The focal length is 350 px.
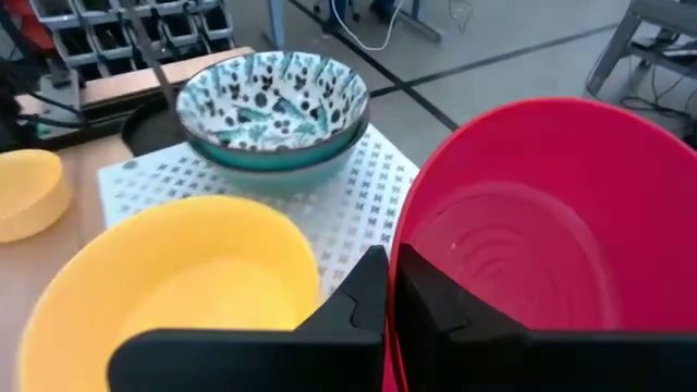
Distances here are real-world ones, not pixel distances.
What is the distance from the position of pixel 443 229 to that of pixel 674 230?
0.278 ft

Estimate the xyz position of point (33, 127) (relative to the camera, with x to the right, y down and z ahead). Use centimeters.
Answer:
(-44.8, -10.0, 49.3)

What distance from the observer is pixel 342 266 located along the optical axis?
0.219 m

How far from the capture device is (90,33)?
171.4cm

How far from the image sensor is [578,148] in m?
0.137

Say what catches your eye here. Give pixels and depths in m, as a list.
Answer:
- red mini bowl (545, 219): 0.148 m
- white perforated rack (359, 207): 0.252 m

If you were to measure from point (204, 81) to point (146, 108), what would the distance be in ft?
0.720

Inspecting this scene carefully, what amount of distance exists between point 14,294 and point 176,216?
0.301 meters

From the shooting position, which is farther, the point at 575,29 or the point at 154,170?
the point at 575,29

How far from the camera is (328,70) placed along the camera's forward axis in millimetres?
259

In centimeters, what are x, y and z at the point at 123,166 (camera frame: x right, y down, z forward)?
(-17.9, -2.6, 27.7)

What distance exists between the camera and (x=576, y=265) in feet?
0.484

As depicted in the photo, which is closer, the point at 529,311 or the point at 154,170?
the point at 529,311

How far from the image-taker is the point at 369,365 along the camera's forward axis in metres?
0.035

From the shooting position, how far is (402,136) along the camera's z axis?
1.881 metres

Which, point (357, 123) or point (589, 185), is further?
point (357, 123)

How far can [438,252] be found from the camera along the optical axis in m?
0.136

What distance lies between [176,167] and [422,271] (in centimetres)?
25.0
